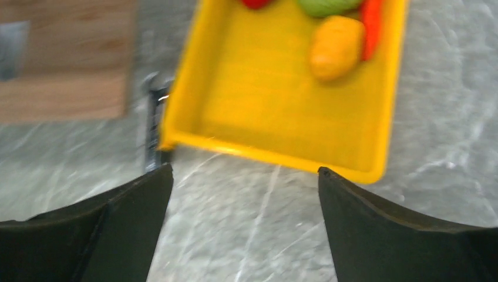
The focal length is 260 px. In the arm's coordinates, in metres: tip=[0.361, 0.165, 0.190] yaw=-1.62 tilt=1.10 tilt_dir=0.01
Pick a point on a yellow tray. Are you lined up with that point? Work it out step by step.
Yellow tray: at (263, 155)
Spot straight below the gripper: (267, 186)
Gap right in the image ≈ 0.002 m
Gap up in the image ≈ 0.029 m
Image right, in the arm's axes = (cos(yaw), sin(yaw)) = (cos(-1.62), sin(-1.62)) = (-0.049, -0.999)
Image up, in the arm's axes = (-sin(yaw), cos(yaw)) = (0.999, -0.049)
Move = gap right * image right + gap up * image up = 0.002 * (-0.049, -0.999) + 0.029 * (0.999, -0.049) = (0.029, -0.003) m
New position = tip + move = (0.361, 0.165) + (0.029, -0.003) = (0.390, 0.162) m
Distance to move = sqrt(0.029^2 + (-0.003)^2) = 0.029 m
Lined up (within 0.02 m)? 0.029 >= 0.02, so no
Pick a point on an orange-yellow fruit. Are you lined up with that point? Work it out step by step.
Orange-yellow fruit: at (336, 47)
Spot straight below the gripper: (267, 186)
Gap right in the image ≈ 0.088 m
Gap up in the image ≈ 0.158 m
Image right, in the arm's axes = (cos(yaw), sin(yaw)) = (cos(-1.62), sin(-1.62)) = (-0.049, -0.999)
Image up, in the arm's axes = (-sin(yaw), cos(yaw)) = (0.999, -0.049)
Move = gap right * image right + gap up * image up = 0.088 * (-0.049, -0.999) + 0.158 * (0.999, -0.049) = (0.154, -0.096) m
New position = tip + move = (0.361, 0.165) + (0.154, -0.096) = (0.515, 0.069) m
Distance to move = sqrt(0.154^2 + (-0.096)^2) = 0.181 m
Lined up (within 0.02 m)? 0.181 >= 0.02, so no
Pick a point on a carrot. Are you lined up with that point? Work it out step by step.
Carrot: at (373, 27)
Spot straight below the gripper: (267, 186)
Gap right in the image ≈ 0.142 m
Gap up in the image ≈ 0.198 m
Image right, in the arm's axes = (cos(yaw), sin(yaw)) = (cos(-1.62), sin(-1.62)) = (-0.049, -0.999)
Image up, in the arm's axes = (-sin(yaw), cos(yaw)) = (0.999, -0.049)
Move = gap right * image right + gap up * image up = 0.142 * (-0.049, -0.999) + 0.198 * (0.999, -0.049) = (0.191, -0.152) m
New position = tip + move = (0.361, 0.165) + (0.191, -0.152) = (0.552, 0.013) m
Distance to move = sqrt(0.191^2 + (-0.152)^2) = 0.244 m
Lined up (within 0.02 m)? 0.244 >= 0.02, so no
